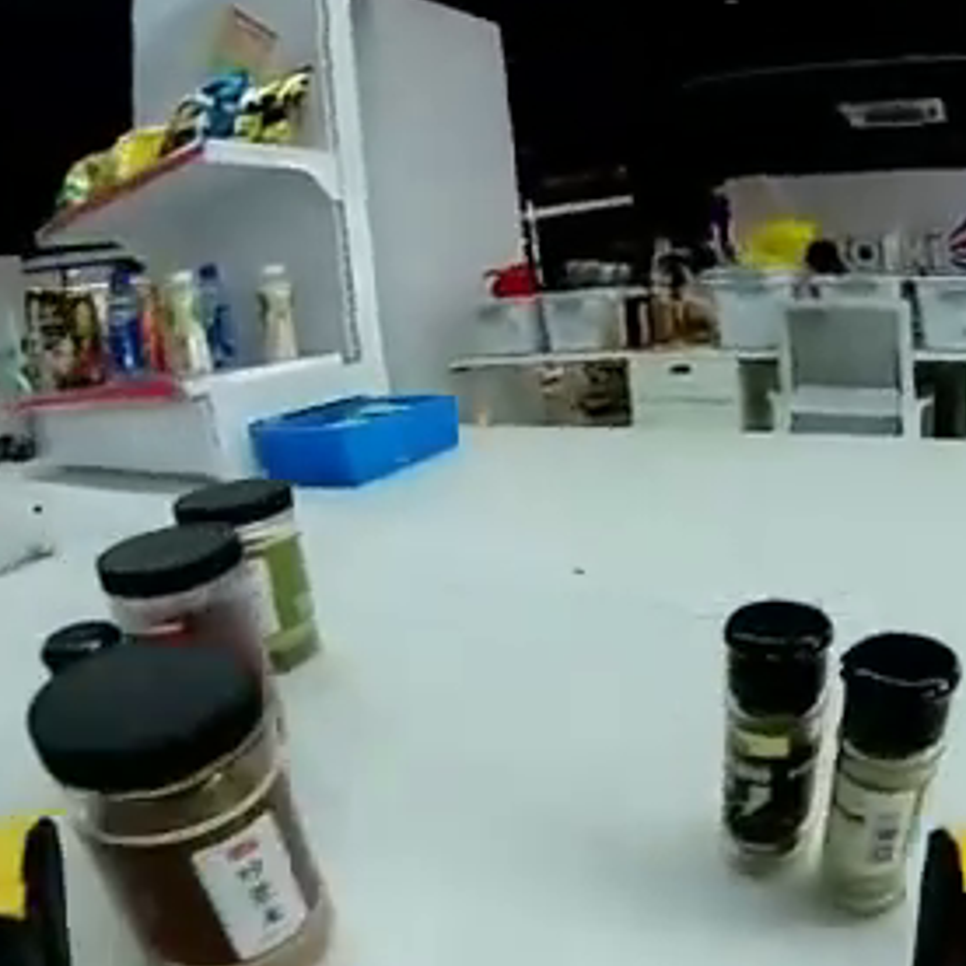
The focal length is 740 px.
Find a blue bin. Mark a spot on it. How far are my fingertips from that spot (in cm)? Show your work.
Where the fingertips would meet: at (556, 782), depth: about 12.8 cm
Blue bin: at (355, 442), depth: about 98.2 cm
Ahead = object depth - fingertip depth = 98.2 - 12.8 = 85.4 cm
Right of the fingertips: about -20.0 cm
Down from the fingertips: about -10.8 cm
Total distance = sqrt(ahead^2 + right^2 + down^2) = sqrt(85.4^2 + (-20.0)^2 + (-10.8)^2) = 88.4 cm
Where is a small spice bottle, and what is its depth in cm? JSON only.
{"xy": [159, 740], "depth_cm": 18.9}
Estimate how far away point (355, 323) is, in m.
1.303
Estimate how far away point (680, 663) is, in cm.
44.3
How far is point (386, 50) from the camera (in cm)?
281.2
